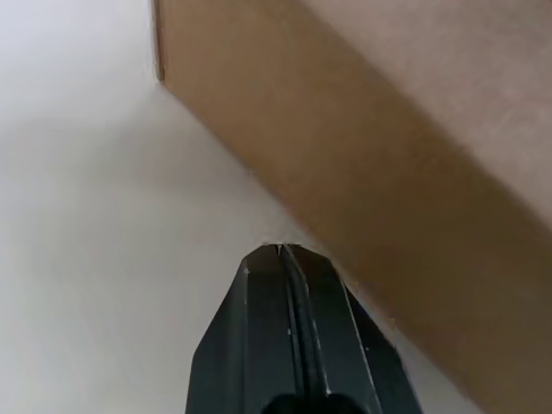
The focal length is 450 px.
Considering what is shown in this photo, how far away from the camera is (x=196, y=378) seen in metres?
0.061

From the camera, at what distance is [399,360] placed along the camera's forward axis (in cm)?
6.2

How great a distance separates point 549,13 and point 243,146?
0.233ft

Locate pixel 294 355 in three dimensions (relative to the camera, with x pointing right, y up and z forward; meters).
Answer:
(0.003, -0.021, 0.061)

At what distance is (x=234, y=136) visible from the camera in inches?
4.78

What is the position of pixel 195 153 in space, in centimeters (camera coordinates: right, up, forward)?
(-2.3, 1.5, 12.4)

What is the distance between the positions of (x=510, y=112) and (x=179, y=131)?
84mm

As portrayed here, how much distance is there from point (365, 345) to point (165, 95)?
0.095 m

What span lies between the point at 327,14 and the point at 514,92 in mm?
32

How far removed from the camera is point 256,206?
4.73 inches

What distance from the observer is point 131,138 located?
123 millimetres

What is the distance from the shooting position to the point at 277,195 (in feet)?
0.405

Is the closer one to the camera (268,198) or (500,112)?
(500,112)

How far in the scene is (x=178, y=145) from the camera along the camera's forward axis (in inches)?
4.90

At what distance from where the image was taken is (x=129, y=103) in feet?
0.416

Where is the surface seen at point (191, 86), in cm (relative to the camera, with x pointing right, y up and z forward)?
(-2.3, 3.3, 12.2)

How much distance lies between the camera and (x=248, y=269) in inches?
2.91

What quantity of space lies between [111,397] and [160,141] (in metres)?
0.067

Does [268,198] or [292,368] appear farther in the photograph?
[268,198]

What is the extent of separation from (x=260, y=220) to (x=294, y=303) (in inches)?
2.06
